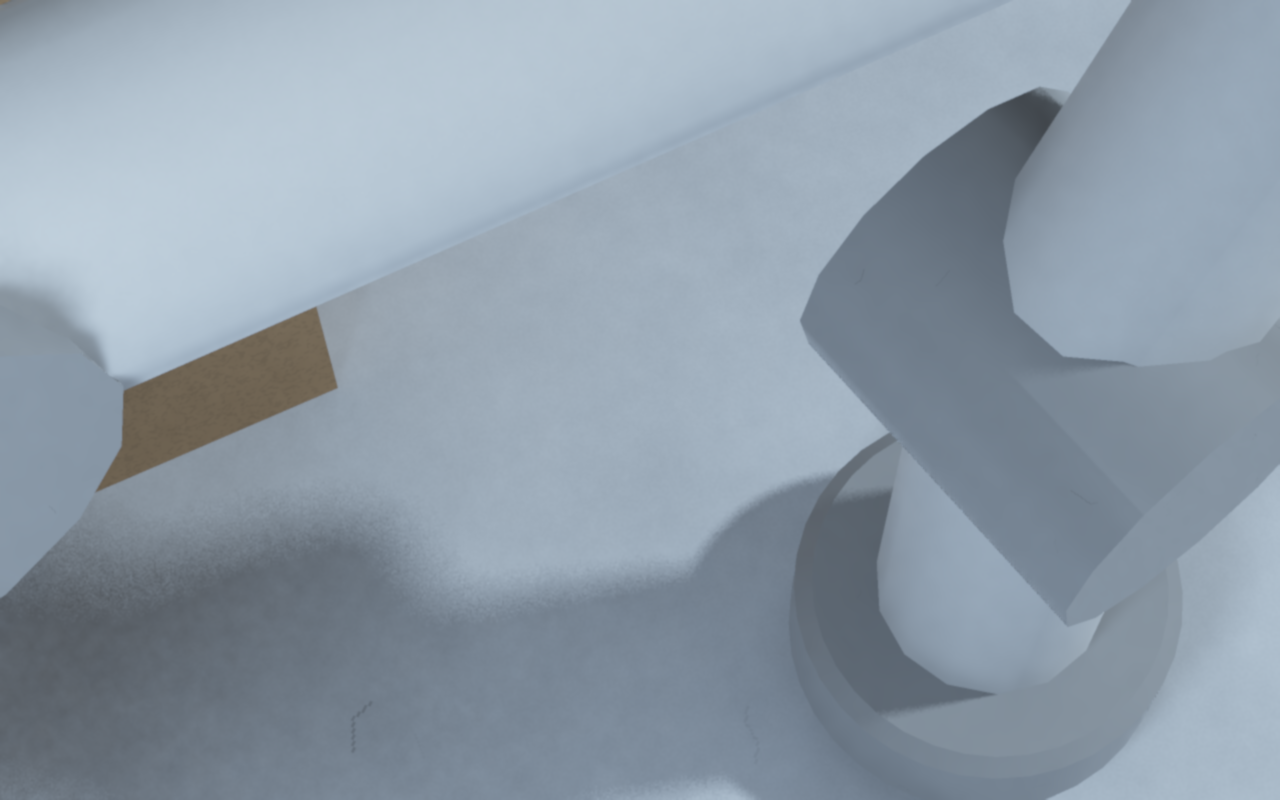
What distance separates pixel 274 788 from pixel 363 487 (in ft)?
0.263

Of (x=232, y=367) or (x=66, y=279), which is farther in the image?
(x=232, y=367)

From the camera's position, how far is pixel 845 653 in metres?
0.627

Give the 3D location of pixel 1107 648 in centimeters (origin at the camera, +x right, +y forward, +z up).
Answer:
(10.9, 62.7, -5.8)

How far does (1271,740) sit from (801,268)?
0.170 meters

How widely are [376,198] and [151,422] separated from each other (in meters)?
0.327

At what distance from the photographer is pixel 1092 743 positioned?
62.0cm

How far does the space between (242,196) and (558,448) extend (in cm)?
34.6

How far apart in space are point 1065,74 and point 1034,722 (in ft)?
0.646

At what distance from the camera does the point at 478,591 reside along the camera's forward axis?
2.199 ft

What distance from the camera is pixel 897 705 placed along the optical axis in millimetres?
622

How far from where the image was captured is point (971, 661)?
0.606 metres

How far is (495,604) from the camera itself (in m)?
0.669

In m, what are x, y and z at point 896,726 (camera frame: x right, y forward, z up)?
(0.059, 0.620, -0.075)

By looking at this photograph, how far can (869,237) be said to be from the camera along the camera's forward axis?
496 millimetres

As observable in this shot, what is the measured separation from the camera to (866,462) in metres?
0.646

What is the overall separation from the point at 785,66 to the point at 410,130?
0.051 metres

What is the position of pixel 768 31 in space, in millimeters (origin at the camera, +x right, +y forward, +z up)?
(17, 350, 48)

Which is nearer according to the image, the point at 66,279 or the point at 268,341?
the point at 66,279

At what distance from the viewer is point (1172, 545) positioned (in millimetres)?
518

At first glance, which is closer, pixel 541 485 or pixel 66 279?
pixel 66 279
